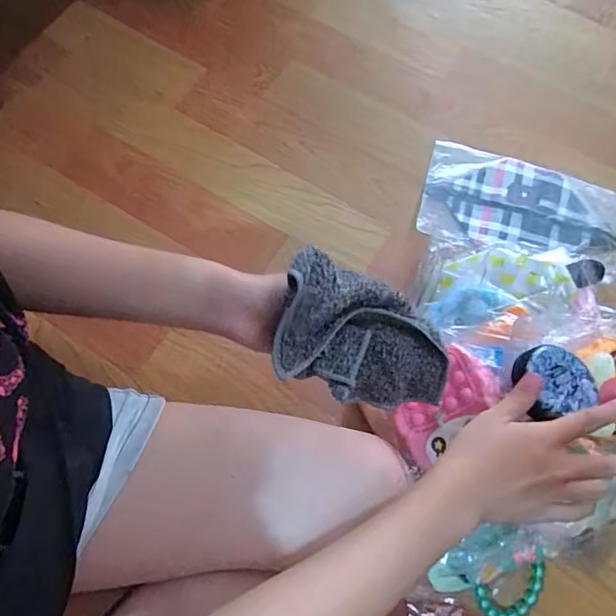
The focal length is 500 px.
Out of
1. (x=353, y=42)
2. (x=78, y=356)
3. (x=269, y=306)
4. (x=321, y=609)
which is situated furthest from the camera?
(x=353, y=42)

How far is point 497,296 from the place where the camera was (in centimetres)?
53.9

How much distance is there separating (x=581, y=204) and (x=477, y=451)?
439 mm

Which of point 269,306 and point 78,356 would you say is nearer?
point 269,306

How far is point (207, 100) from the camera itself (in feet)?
2.310

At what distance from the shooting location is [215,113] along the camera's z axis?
695 millimetres

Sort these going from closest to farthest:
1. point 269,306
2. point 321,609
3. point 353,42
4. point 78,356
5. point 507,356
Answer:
point 321,609 < point 269,306 < point 507,356 < point 78,356 < point 353,42

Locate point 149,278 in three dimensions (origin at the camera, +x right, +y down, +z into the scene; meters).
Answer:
(-0.115, -0.021, 0.361)

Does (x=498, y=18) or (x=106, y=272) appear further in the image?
(x=498, y=18)

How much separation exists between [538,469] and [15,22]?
0.929 meters

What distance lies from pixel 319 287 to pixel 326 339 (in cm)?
4.2

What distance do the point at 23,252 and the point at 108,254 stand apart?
0.182 feet

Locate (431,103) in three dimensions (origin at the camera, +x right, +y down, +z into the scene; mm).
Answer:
(176, -289, 706)

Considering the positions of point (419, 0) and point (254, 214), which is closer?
point (254, 214)

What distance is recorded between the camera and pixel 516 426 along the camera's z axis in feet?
1.206

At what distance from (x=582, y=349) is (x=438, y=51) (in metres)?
0.500

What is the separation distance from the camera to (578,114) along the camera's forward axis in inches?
27.49

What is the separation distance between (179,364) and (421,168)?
40.5 cm

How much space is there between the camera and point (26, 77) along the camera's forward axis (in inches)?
26.58

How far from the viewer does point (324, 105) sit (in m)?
0.699

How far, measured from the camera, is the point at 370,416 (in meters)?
0.563

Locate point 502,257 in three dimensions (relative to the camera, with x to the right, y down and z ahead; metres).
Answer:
(0.226, -0.059, 0.579)

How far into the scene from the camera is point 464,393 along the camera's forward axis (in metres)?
0.447
